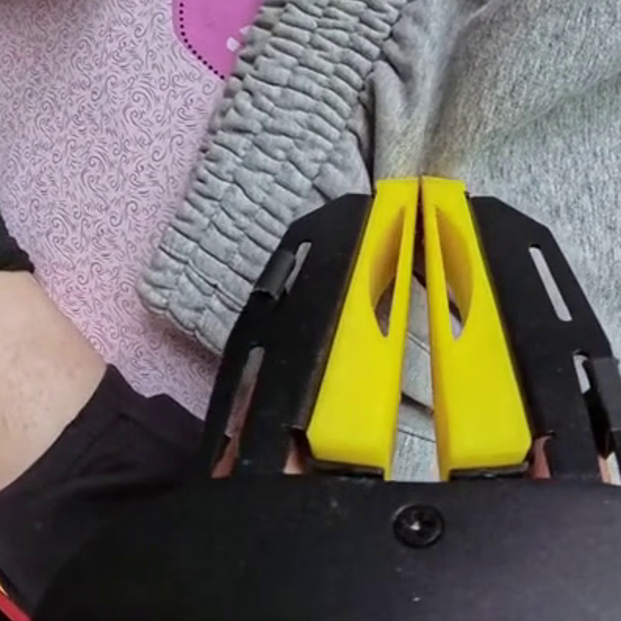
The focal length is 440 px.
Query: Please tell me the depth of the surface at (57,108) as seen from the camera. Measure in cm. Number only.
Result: 17.0
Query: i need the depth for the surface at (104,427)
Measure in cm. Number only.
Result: 15.7
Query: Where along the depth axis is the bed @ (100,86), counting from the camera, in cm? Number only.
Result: 16.3
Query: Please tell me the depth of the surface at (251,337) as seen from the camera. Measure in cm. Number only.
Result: 8.6
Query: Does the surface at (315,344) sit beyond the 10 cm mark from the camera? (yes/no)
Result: no
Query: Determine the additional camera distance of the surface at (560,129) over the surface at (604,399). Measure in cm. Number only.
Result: 5.7
